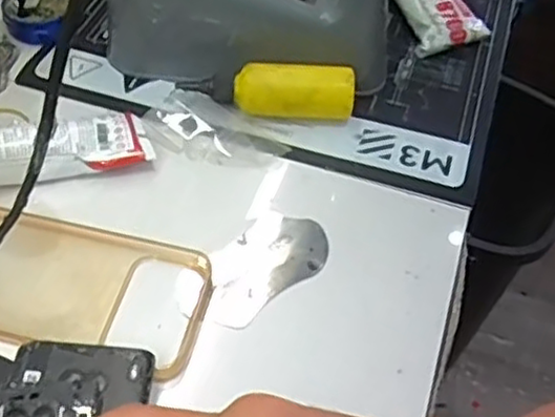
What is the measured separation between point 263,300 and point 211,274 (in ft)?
0.12

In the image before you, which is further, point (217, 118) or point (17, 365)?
point (217, 118)

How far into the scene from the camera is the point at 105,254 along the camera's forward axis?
0.43 m

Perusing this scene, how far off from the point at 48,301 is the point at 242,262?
0.384 ft

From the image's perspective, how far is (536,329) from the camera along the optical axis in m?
1.39

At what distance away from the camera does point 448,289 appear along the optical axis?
0.44m

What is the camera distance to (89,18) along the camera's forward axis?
0.58 metres

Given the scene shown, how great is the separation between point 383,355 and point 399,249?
0.07 metres

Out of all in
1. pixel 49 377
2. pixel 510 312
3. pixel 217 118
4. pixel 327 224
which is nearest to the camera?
pixel 49 377

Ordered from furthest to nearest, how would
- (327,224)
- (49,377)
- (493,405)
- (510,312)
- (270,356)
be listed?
(510,312) > (493,405) > (327,224) > (270,356) > (49,377)

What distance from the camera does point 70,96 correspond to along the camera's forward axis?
522 millimetres

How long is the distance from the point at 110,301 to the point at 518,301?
3.753 ft

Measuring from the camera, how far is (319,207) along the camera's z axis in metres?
0.47

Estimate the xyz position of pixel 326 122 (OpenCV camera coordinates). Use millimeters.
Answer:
(35, -61, 514)

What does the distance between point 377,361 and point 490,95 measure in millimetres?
246

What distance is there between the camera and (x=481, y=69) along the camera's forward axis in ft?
1.86

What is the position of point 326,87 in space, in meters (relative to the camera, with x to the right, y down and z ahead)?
(0.033, -0.082, 0.493)

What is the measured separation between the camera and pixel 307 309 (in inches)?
16.60

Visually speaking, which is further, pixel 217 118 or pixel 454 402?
pixel 454 402

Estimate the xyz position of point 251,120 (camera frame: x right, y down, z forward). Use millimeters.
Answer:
(-19, -62, 509)

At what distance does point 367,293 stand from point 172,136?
170 millimetres

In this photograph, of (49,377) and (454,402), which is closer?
(49,377)

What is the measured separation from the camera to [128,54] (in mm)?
543
